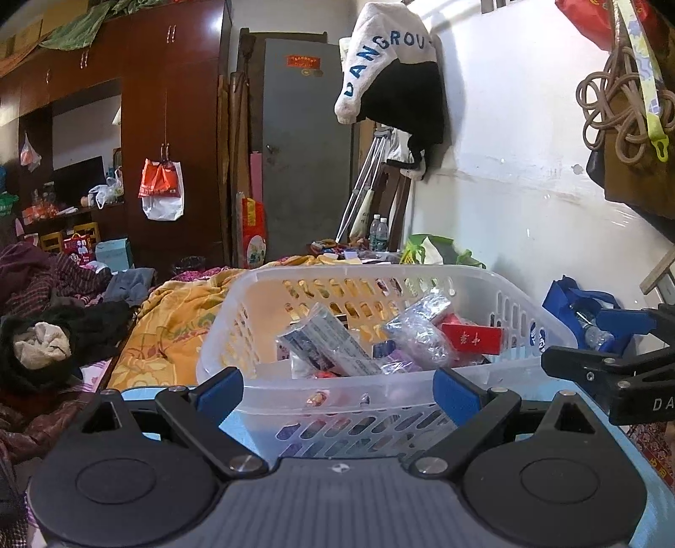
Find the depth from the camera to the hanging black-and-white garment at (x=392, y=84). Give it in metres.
Roughly 1.013 metres.
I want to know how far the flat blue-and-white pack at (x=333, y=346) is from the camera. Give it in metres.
Roughly 0.230 metres.
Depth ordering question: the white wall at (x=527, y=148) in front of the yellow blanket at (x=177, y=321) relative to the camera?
Yes.
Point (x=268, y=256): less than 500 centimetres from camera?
Yes.
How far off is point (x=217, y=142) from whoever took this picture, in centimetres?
Roughly 194.1 centimetres.
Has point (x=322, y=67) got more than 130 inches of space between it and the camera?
No.
